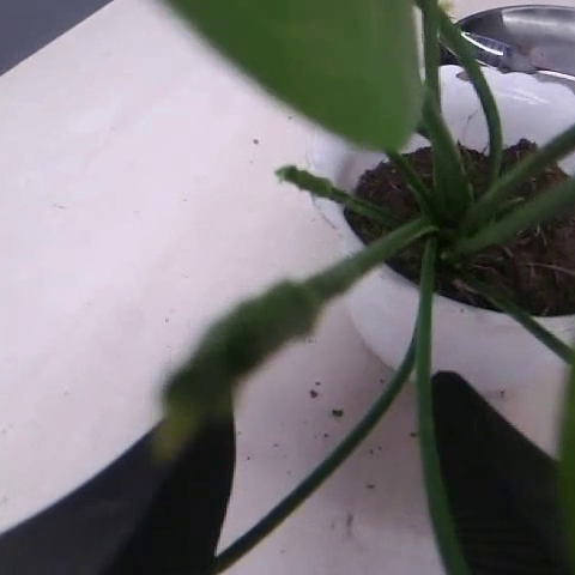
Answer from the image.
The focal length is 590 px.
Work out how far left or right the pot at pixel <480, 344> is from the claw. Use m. right 0.045
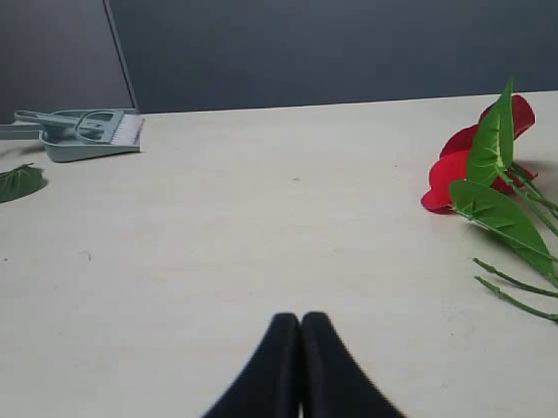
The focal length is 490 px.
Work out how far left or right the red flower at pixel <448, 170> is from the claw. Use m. right 0.136
